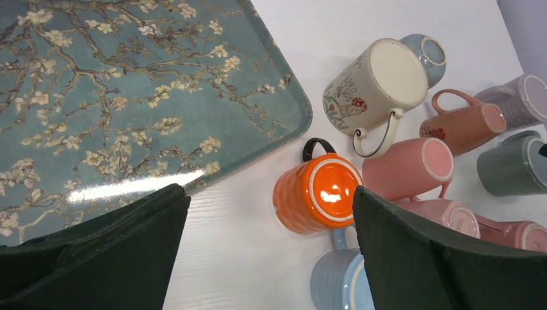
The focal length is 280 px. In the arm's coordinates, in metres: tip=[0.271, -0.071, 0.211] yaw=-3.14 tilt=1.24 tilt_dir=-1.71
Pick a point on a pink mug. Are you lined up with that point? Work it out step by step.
Pink mug: pixel (413, 169)
Going straight down, the gripper lands at: (213, 222)
Gap right in the picture ≈ 0.234 m
Gap up in the picture ≈ 0.068 m
Picture right, in the arm's axes = (cos(yaw), sin(yaw)) = (cos(-3.14), sin(-3.14)) = (-1.000, -0.002)
Picture up, in the arm's axes = (-sin(yaw), cos(yaw)) = (0.002, -1.000)
Move = gap right × picture right + gap up × picture up = 0.234 × (-1.000, -0.002) + 0.068 × (0.002, -1.000) = (-0.234, -0.068) m
Goal = tip + move = (0.271, -0.071) + (-0.234, -0.068) = (0.037, -0.139) m
Length of the move = √((-0.234)² + (-0.068)²) = 0.244 m
Lined up (within 0.02 m)? 0.244 ≥ 0.02, so no
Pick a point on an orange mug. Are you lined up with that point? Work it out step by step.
Orange mug: pixel (314, 188)
Going straight down, the gripper lands at: (213, 222)
Gap right in the picture ≈ 0.092 m
Gap up in the picture ≈ 0.032 m
Picture right, in the arm's axes = (cos(yaw), sin(yaw)) = (cos(-3.14), sin(-3.14)) = (-1.000, -0.002)
Picture up, in the arm's axes = (-sin(yaw), cos(yaw)) = (0.002, -1.000)
Move = gap right × picture right + gap up × picture up = 0.092 × (-1.000, -0.002) + 0.032 × (0.002, -1.000) = (-0.092, -0.032) m
Goal = tip + move = (0.271, -0.071) + (-0.092, -0.032) = (0.179, -0.103) m
Length of the move = √((-0.092)² + (-0.032)²) = 0.097 m
Lined up (within 0.02 m)? 0.097 ≥ 0.02, so no
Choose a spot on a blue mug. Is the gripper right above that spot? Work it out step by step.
Blue mug: pixel (340, 289)
Going straight down, the gripper lands at: (213, 222)
Gap right in the picture ≈ 0.122 m
Gap up in the picture ≈ -0.068 m
Picture right, in the arm's axes = (cos(yaw), sin(yaw)) = (cos(-3.14), sin(-3.14)) = (-1.000, -0.002)
Picture up, in the arm's axes = (-sin(yaw), cos(yaw)) = (0.002, -1.000)
Move = gap right × picture right + gap up × picture up = 0.122 × (-1.000, -0.002) + (-0.068) × (0.002, -1.000) = (-0.122, 0.068) m
Goal = tip + move = (0.271, -0.071) + (-0.122, 0.068) = (0.149, -0.003) m
Length of the move = √((-0.122)² + 0.068²) = 0.140 m
Lined up (within 0.02 m)? 0.140 ≥ 0.02, so no
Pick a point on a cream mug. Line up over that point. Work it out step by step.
Cream mug: pixel (380, 87)
Going straight down, the gripper lands at: (213, 222)
Gap right in the picture ≈ 0.174 m
Gap up in the picture ≈ 0.159 m
Picture right, in the arm's axes = (cos(yaw), sin(yaw)) = (cos(-3.14), sin(-3.14)) = (-1.000, -0.002)
Picture up, in the arm's axes = (-sin(yaw), cos(yaw)) = (0.002, -1.000)
Move = gap right × picture right + gap up × picture up = 0.174 × (-1.000, -0.002) + 0.159 × (0.002, -1.000) = (-0.174, -0.159) m
Goal = tip + move = (0.271, -0.071) + (-0.174, -0.159) = (0.097, -0.230) m
Length of the move = √((-0.174)² + (-0.159)²) = 0.236 m
Lined up already (within 0.02 m)? 0.236 ≥ 0.02, so no
